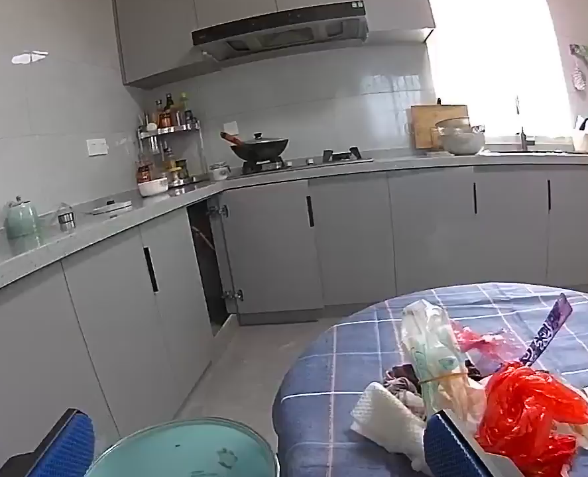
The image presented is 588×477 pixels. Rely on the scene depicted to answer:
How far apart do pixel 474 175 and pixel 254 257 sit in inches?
46.46

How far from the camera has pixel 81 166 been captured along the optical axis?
1.77 meters

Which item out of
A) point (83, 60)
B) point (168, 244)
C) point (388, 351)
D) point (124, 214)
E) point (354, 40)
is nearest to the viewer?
point (388, 351)

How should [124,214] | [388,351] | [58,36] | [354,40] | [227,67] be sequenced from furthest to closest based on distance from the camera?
[227,67]
[354,40]
[58,36]
[124,214]
[388,351]

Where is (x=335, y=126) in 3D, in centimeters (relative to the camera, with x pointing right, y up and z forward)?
(25.6, 69.0, 243.7)

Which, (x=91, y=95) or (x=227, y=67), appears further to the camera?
(x=227, y=67)

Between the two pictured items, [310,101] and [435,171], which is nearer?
[435,171]

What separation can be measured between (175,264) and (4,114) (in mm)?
947

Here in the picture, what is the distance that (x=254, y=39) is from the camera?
7.004 ft

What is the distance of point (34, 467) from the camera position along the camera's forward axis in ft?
0.22

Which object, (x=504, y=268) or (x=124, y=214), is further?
(x=504, y=268)

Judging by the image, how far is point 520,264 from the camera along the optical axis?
1910 mm

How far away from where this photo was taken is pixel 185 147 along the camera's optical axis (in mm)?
2562

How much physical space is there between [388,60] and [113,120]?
64.75 inches

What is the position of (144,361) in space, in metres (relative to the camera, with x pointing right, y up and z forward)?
(-0.455, -0.367, 1.143)

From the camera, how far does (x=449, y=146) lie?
1955 millimetres

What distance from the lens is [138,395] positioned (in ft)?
3.55

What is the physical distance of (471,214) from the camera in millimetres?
1896

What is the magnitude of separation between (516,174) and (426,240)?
589mm

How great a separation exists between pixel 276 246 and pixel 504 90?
5.795 feet

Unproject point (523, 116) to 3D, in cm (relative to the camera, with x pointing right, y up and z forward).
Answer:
(147.4, 82.8, 226.2)

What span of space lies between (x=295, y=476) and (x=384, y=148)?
2314 millimetres

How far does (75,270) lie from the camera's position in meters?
0.88
